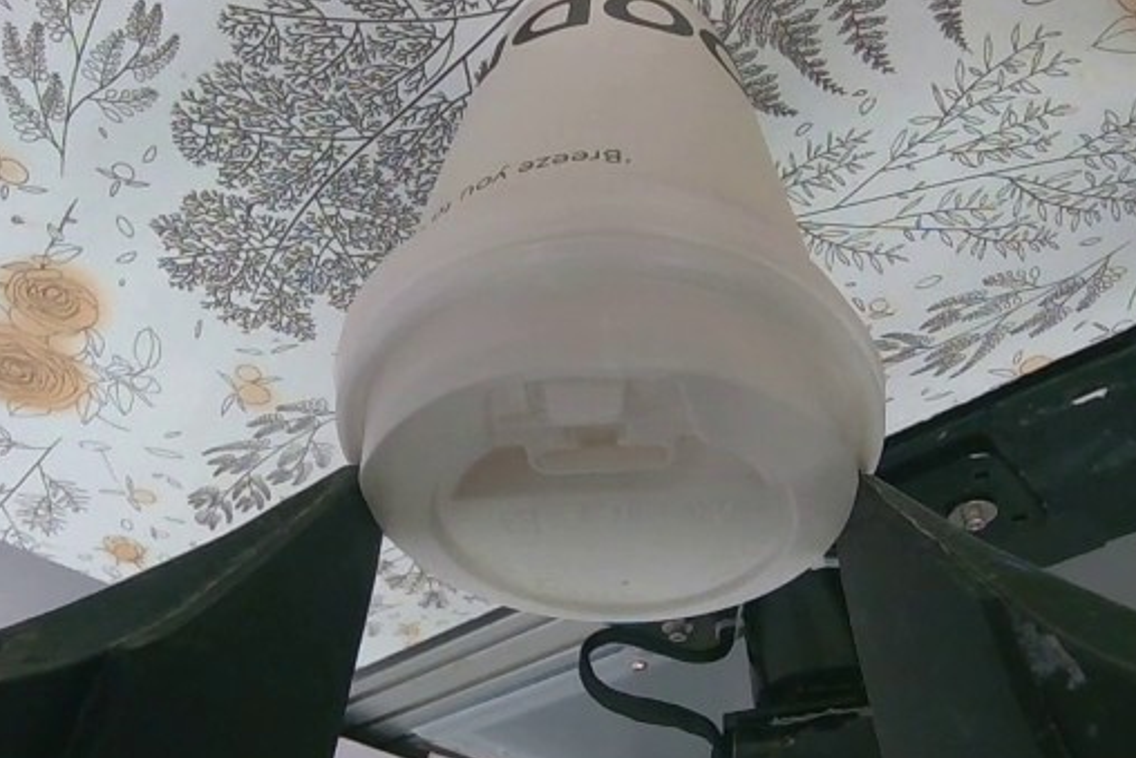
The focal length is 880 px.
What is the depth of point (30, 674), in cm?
6.3
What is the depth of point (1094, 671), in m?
0.071
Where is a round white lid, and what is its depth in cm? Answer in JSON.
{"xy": [613, 488], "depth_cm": 13.4}
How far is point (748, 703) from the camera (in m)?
0.521
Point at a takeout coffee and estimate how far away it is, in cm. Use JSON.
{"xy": [589, 222], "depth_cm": 11.4}
